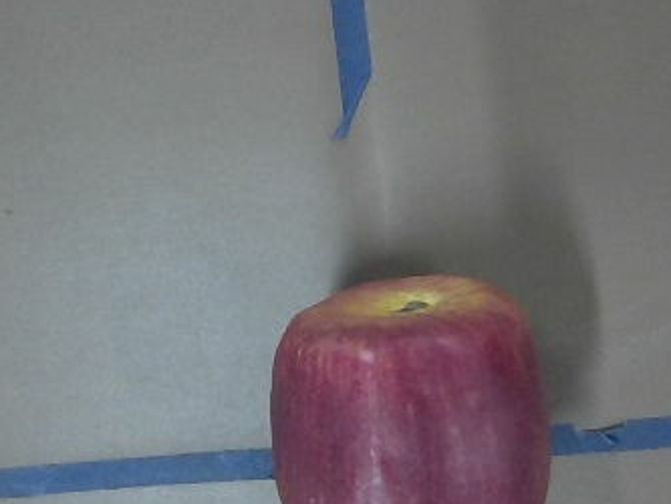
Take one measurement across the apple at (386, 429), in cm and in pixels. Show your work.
Real size ≈ 7.2 cm
Opposite edges: (272, 438), (547, 417)
Apparent size = √((547 - 272)² + (438 - 417)²) = 276 px
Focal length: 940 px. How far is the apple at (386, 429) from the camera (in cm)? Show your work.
Distance from the camera = focal length × real size / apparent size = 940 × 7.2 / 276 = 24.5 cm
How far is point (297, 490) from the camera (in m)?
0.237
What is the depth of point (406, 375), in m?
0.229
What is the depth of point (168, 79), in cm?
28.3
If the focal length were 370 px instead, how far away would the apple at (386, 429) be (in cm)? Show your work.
Distance from the camera = focal length × real size / apparent size = 370 × 7.2 / 276 = 9.7 cm
